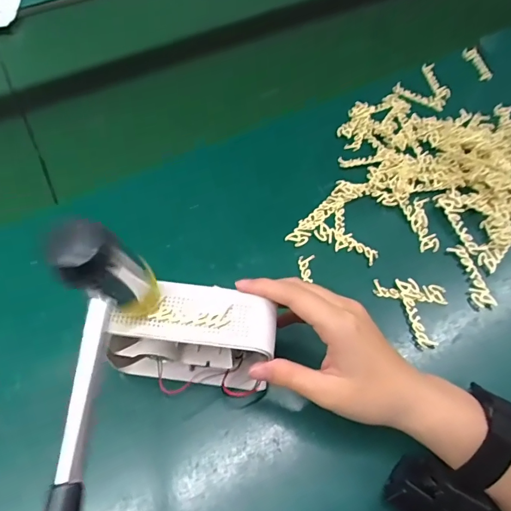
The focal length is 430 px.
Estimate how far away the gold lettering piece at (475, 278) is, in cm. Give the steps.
Edges: (452, 247), (487, 308)
Physical span ≈ 6.5 cm
Span in pixels = √((487 − 452)² + (308 − 247)²) = 70 px
Distance from the camera = focal length × physical span / span in pixels = 430 × 6.5 / 70 = 39.9 cm
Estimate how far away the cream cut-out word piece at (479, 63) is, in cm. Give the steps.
Edges: (467, 48), (486, 80)
Physical span ≈ 5.0 cm
Span in pixels = √((486 − 467)² + (80 − 48)²) = 37 px
Distance from the camera = focal length × physical span / span in pixels = 430 × 5.0 / 37 = 58.1 cm
